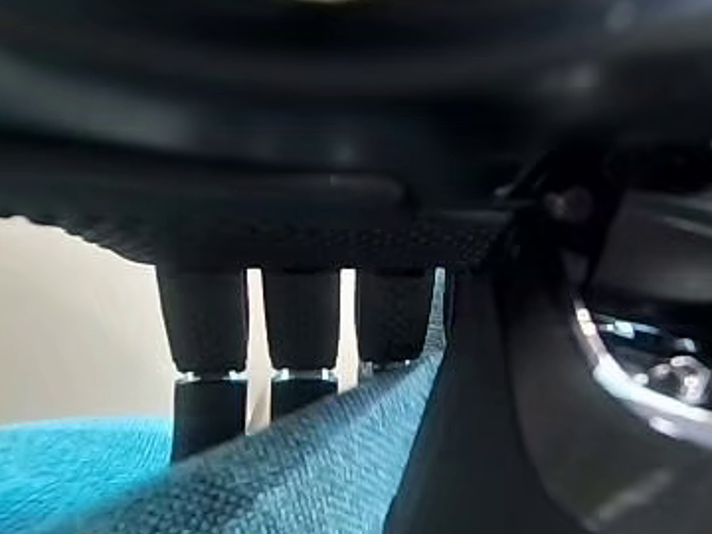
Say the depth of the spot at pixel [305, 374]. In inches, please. I'd estimate 4.8 in.
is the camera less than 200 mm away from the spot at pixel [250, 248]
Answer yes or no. yes
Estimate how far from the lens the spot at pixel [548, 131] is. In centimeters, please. Estimated at 6.2 cm.
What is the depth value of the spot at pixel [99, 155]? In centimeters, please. About 6.5 cm from the camera.
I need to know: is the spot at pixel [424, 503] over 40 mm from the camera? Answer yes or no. yes
